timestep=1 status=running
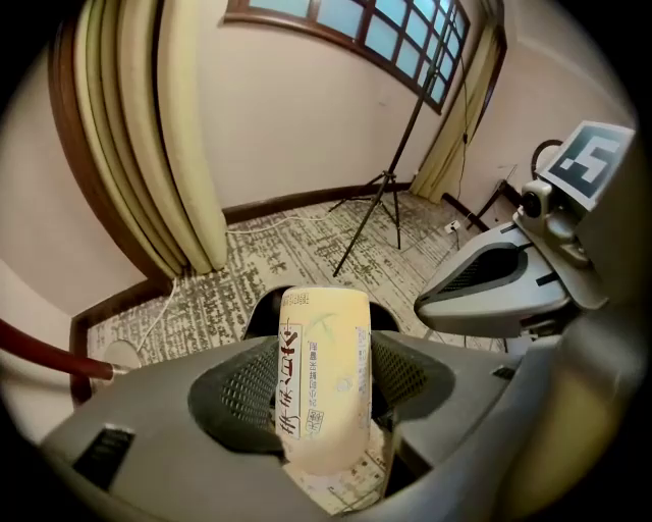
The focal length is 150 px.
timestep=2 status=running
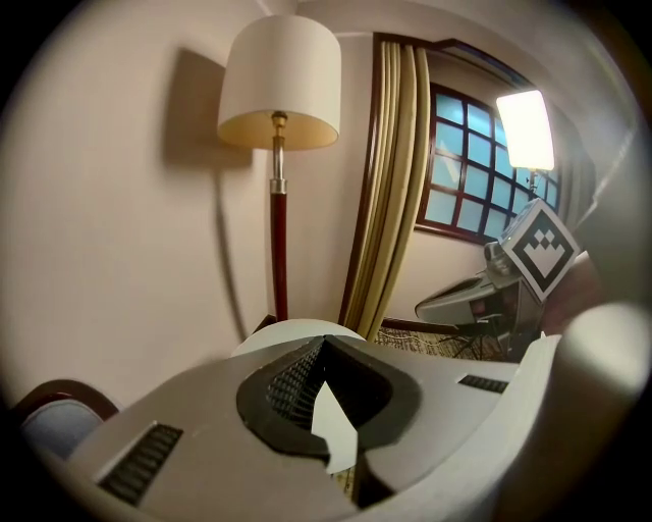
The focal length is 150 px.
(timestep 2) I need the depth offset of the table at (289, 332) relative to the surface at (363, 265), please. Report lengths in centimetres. -41.3
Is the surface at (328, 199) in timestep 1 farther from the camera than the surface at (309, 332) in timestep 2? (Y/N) Y.
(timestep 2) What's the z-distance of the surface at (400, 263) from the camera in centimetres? 81.7
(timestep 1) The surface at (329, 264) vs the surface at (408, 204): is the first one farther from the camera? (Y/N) N.
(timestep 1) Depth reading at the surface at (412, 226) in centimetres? 111.4
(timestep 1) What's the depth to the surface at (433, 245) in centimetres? 103.3
